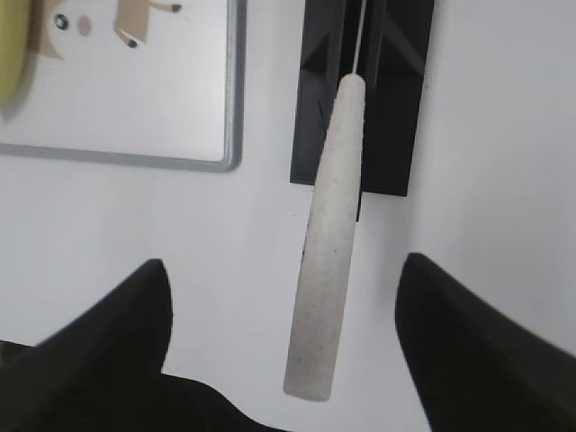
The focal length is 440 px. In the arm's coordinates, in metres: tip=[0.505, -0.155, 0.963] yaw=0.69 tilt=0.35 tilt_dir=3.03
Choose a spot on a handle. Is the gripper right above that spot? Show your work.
Handle: at (328, 253)
Spot straight below the gripper: (313, 245)
Offset right in the image: about 0.005 m
Offset up in the image: about -0.003 m
Image right, in the arm's axes = (cos(yaw), sin(yaw)) = (cos(0.69), sin(0.69)) = (0.771, 0.637)
Image up, in the arm's axes = (-sin(yaw), cos(yaw)) = (-0.637, 0.771)
Move = offset right * image right + offset up * image up = 0.005 * (0.771, 0.637) + (-0.003) * (-0.637, 0.771) = (0.006, 0.001) m
Target = tip + move = (0.505, -0.155) + (0.006, 0.001) = (0.511, -0.154) m
Length of the move = sqrt(0.006^2 + 0.001^2) = 0.006 m
Lined up (within 0.02 m)? 0.006 < 0.02, so yes
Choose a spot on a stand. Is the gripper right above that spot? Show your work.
Stand: at (396, 108)
Spot straight below the gripper: (313, 245)
Offset right in the image: about 0.030 m
Offset up in the image: about 0.053 m
Image right, in the arm's axes = (cos(yaw), sin(yaw)) = (cos(0.69), sin(0.69)) = (0.771, 0.637)
Image up, in the arm's axes = (-sin(yaw), cos(yaw)) = (-0.637, 0.771)
Move = offset right * image right + offset up * image up = 0.030 * (0.771, 0.637) + 0.053 * (-0.637, 0.771) = (-0.011, 0.060) m
Target = tip + move = (0.505, -0.155) + (-0.011, 0.060) = (0.494, -0.095) m
Length of the move = sqrt((-0.011)^2 + 0.060^2) = 0.061 m
Lined up (within 0.02 m)? 0.061 >= 0.02, so no
